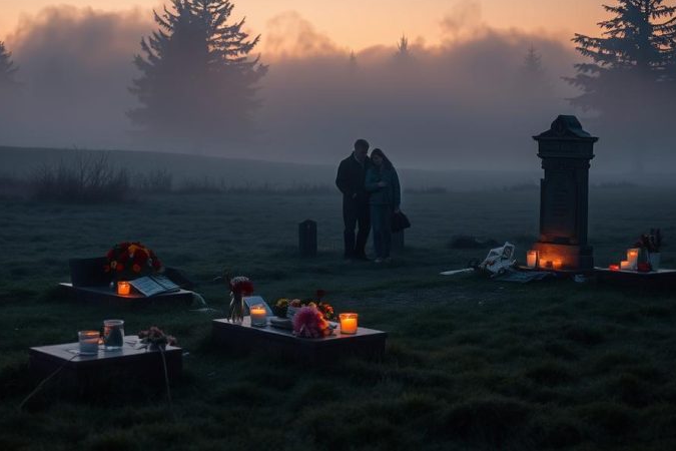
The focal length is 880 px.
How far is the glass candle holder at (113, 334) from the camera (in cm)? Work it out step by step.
Endpoints: (113, 319), (113, 349)
True size ≈ 30.6 cm
Size in pixels = 349 - 319 = 30 px
Distance = focal length × true size / size in pixels = 880 × 30.6 / 30 = 897.6 cm
